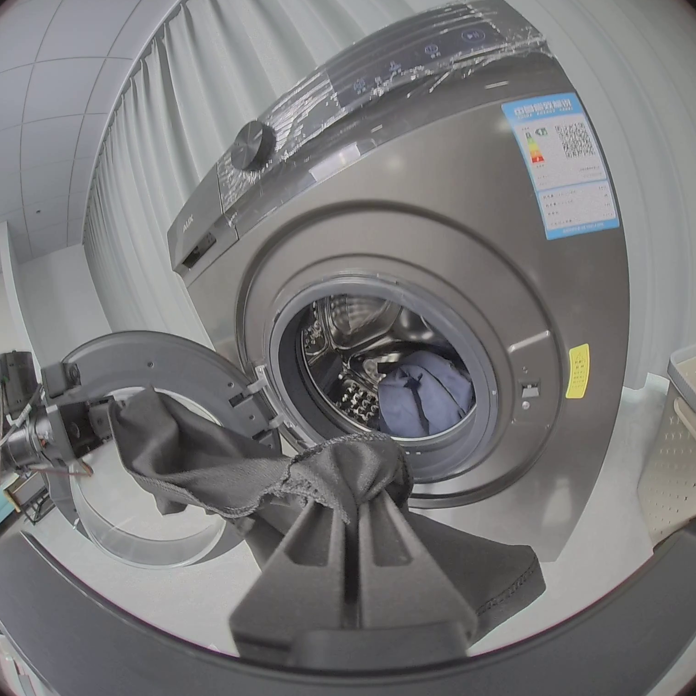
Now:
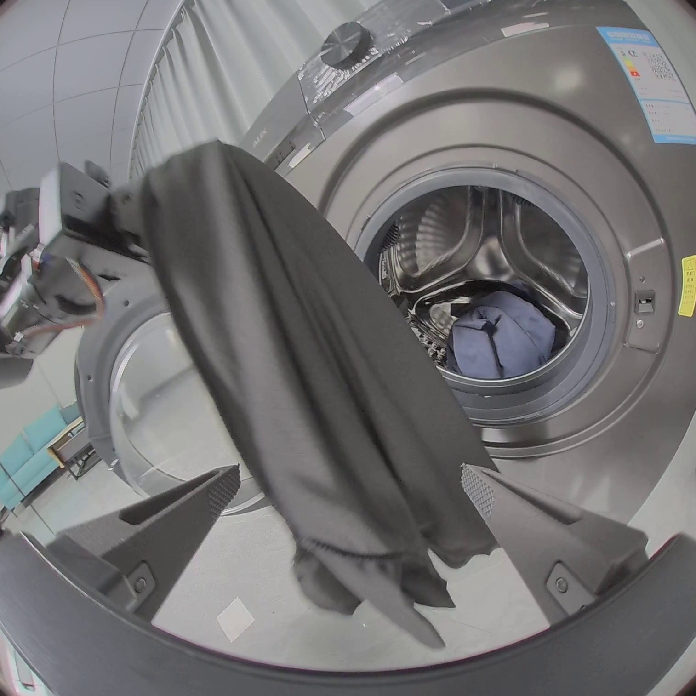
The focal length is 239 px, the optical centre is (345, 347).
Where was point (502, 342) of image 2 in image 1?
[425, 398]
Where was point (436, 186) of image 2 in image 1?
[330, 292]
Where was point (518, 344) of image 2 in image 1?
[438, 400]
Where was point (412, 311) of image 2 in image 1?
[347, 365]
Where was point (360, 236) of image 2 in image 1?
[274, 327]
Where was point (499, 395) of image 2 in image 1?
[419, 452]
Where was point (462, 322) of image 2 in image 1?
[386, 381]
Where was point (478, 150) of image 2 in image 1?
[366, 259]
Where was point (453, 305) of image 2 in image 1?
[380, 364]
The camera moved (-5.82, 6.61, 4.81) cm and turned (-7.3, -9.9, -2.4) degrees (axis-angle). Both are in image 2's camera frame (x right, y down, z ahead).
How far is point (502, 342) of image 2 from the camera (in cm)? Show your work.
Match in image 1: (425, 398)
Lens distortion: too large to triangulate
Estimated depth ≈ 42.3 cm
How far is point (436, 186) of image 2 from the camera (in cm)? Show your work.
Match in image 1: (330, 292)
Lens distortion: too large to triangulate
Estimated depth ≈ 20.0 cm
